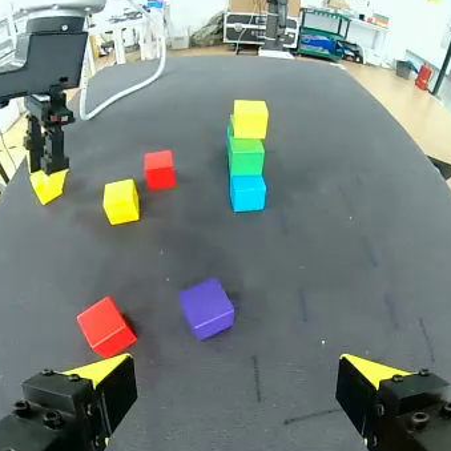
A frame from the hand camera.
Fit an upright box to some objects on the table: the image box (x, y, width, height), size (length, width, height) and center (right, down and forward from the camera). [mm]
1. purple cube: [180, 278, 54, 63], [32, 31, 30], [-14, 63, 196] mm
2. blue cube: [230, 176, 37, 37], [31, 18, 29], [23, -28, 276] mm

